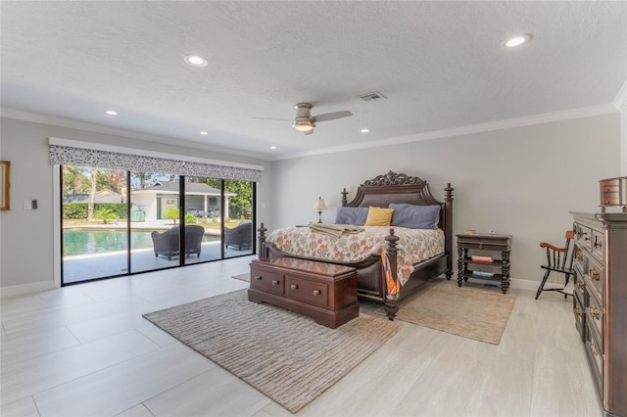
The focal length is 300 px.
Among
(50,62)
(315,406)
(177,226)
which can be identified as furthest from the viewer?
(177,226)

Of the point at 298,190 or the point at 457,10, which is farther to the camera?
the point at 298,190

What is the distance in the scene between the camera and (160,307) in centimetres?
356

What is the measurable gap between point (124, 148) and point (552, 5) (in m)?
5.71

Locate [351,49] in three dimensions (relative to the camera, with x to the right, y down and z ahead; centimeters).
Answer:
(31, -131, 243)

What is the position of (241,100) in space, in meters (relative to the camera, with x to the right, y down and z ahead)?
(-0.88, -1.32, 3.62)

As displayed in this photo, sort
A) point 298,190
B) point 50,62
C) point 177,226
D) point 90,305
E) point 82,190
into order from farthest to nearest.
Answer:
1. point 298,190
2. point 177,226
3. point 82,190
4. point 90,305
5. point 50,62

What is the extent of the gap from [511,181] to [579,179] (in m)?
0.76

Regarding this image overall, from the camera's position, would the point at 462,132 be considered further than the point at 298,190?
No

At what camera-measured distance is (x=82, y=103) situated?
146 inches

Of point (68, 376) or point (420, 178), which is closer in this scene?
point (68, 376)

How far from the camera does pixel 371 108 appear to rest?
389 cm

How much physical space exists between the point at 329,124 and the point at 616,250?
12.3 ft

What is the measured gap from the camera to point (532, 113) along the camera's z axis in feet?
13.5

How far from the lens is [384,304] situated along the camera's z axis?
3449mm

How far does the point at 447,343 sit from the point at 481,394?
0.75 meters

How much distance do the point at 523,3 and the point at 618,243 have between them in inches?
60.4

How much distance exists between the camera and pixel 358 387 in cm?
203

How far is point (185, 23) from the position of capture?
208 centimetres

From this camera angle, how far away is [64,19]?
2.02 meters

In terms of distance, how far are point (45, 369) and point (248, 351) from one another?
4.88 ft

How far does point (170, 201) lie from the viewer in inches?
232

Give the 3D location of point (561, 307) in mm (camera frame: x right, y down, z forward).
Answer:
(2940, 1177, 3514)
